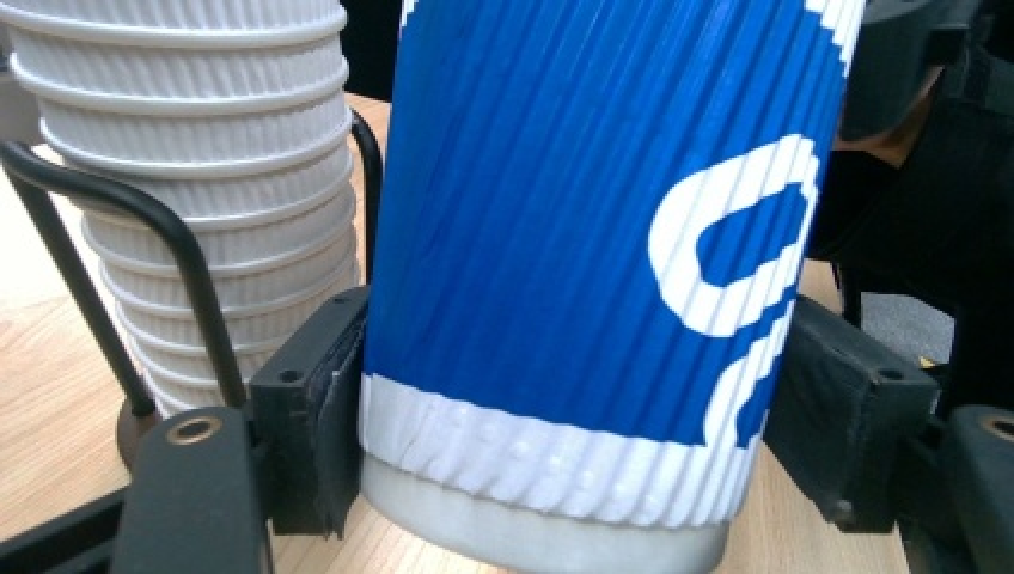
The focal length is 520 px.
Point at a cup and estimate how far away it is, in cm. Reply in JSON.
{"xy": [575, 240], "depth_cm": 5.4}
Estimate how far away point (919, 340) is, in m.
1.310
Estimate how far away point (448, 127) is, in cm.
5.5
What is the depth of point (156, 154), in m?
0.120
